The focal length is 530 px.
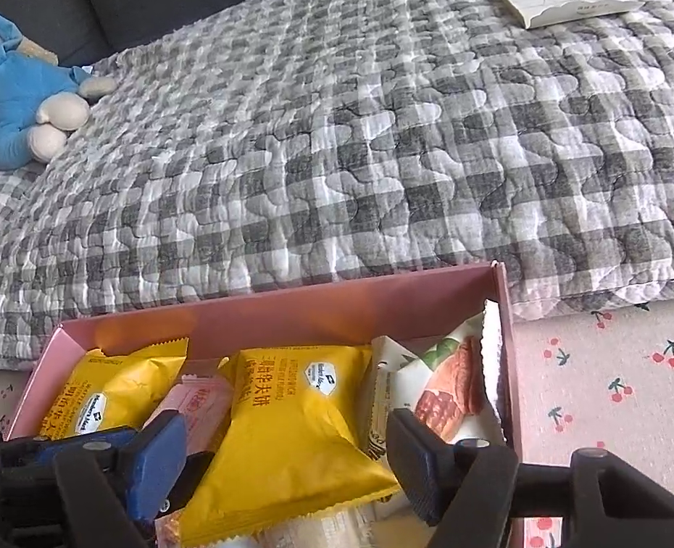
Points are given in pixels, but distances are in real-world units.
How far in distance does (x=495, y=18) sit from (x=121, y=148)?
0.31 m

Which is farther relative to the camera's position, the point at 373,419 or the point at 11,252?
the point at 11,252

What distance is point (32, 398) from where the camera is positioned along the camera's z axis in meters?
0.26

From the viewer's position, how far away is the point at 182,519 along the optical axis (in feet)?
0.51

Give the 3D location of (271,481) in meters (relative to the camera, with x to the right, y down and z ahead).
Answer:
(-0.020, 0.066, 0.163)

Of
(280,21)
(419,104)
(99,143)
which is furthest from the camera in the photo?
(280,21)

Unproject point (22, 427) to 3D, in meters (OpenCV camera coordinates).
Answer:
(-0.170, 0.083, 0.250)

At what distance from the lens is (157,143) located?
391 mm

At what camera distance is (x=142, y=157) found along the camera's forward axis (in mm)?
381

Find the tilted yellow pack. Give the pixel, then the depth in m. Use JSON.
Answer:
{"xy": [298, 440], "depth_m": 0.170}

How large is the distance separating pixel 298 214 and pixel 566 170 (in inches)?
5.38

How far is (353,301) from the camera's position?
0.24m

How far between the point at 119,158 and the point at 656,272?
379mm

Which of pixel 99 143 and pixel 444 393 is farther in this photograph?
pixel 99 143

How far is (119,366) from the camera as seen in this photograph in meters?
0.26

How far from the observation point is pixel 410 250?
255 millimetres

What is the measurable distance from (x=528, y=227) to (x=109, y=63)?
0.65 m

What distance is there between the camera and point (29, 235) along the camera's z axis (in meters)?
0.38
